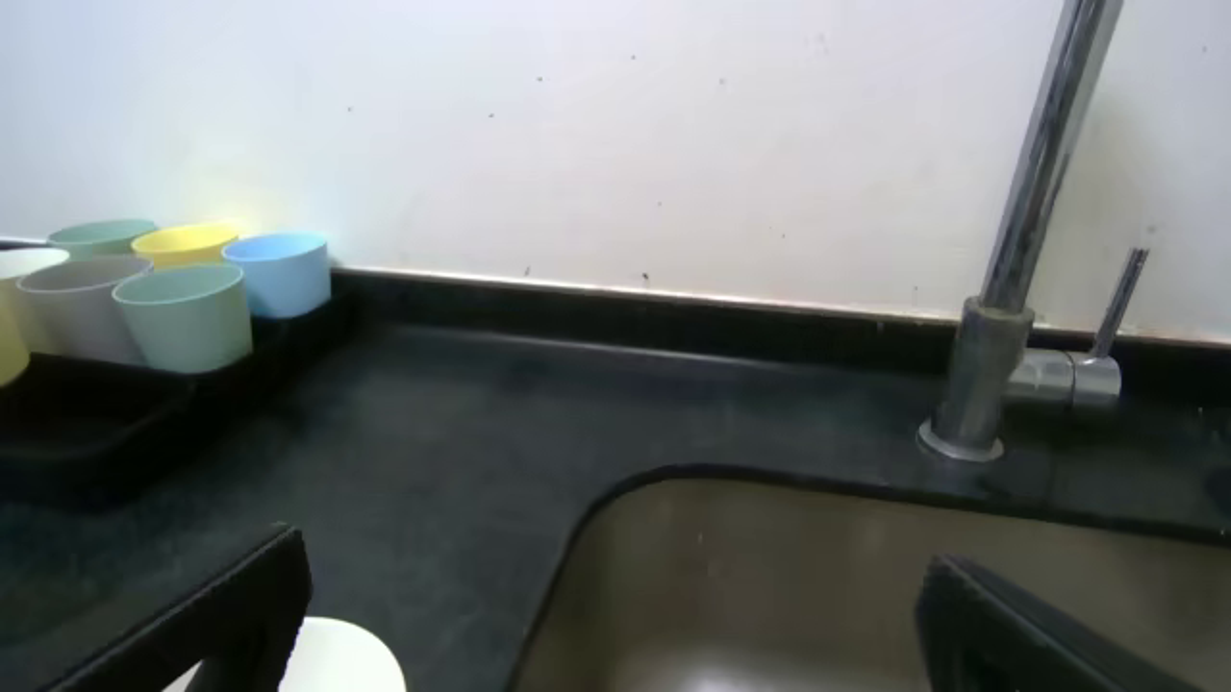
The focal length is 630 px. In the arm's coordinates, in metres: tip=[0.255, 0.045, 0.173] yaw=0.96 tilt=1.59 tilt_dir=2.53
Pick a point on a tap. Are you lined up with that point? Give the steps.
Tap: at (1020, 252)
Going straight down, the gripper lands: below the image
Gap right in the image: about 0.219 m
Gap up in the image: about 0.267 m
Image right, in the arm's axes = (cos(yaw), sin(yaw)) = (cos(0.96), sin(0.96)) = (0.574, 0.819)
Image up, in the arm's axes = (-sin(yaw), cos(yaw)) = (-0.819, 0.574)
Move = gap right * image right + gap up * image up = 0.219 * (0.574, 0.819) + 0.267 * (-0.819, 0.574) = (-0.093, 0.333) m
Goal = tip + move = (0.255, 0.045) + (-0.093, 0.333) = (0.162, 0.378) m
Distance to move = sqrt((-0.093)^2 + 0.333^2) = 0.346 m
Lined up (within 0.02 m)? 0.346 >= 0.02, so no
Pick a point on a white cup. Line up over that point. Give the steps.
White cup: at (349, 660)
Going straight down, the gripper lands: below the image
Gap right in the image: about -0.114 m
Gap up in the image: about 0.095 m
Image right, in the arm's axes = (cos(yaw), sin(yaw)) = (cos(0.96), sin(0.96)) = (0.574, 0.819)
Image up, in the arm's axes = (-sin(yaw), cos(yaw)) = (-0.819, 0.574)
Move = gap right * image right + gap up * image up = -0.114 * (0.574, 0.819) + 0.095 * (-0.819, 0.574) = (-0.143, -0.039) m
Goal = tip + move = (0.255, 0.045) + (-0.143, -0.039) = (0.112, 0.006) m
Distance to move = sqrt((-0.143)^2 + (-0.039)^2) = 0.148 m
Lined up before the move (within 0.02 m)? 0.148 >= 0.02, so no
